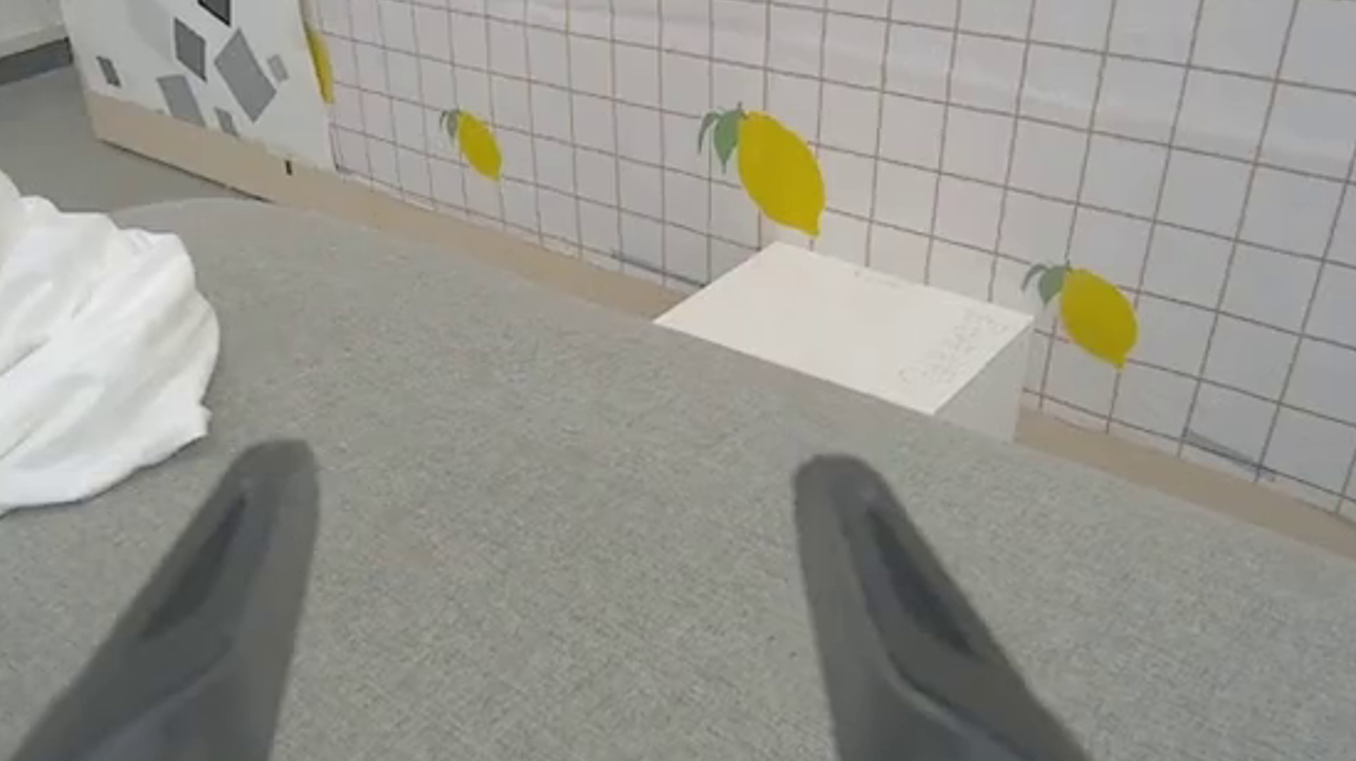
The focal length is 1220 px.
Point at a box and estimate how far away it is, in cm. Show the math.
Pixel: (813, 315)
Edges: (720, 279), (1024, 380)
Apparent size = √((1024 - 720)² + (380 - 279)²) = 320 px
Actual size ≈ 23.3 cm
Depth = focal length · actual size / apparent size = 1220 · 23.3 / 320 = 88.8 cm
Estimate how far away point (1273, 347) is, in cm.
76.2
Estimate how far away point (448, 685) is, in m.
0.285
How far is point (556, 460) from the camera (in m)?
0.368
